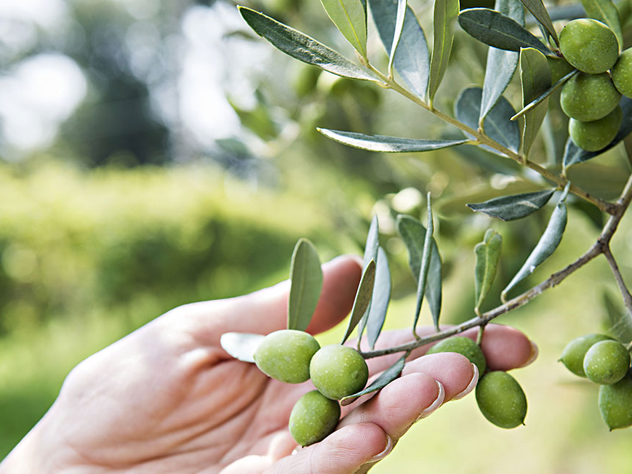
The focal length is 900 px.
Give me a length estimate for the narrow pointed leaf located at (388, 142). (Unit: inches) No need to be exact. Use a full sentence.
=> The real-world length of the narrow pointed leaf located at (388, 142) comes to approximately 2 inches.
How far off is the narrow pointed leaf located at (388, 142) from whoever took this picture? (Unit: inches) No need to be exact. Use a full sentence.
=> The narrow pointed leaf located at (388, 142) sits 11 inches from the camera.
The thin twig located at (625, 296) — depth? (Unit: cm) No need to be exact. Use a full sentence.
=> The depth of the thin twig located at (625, 296) is 29 centimetres.
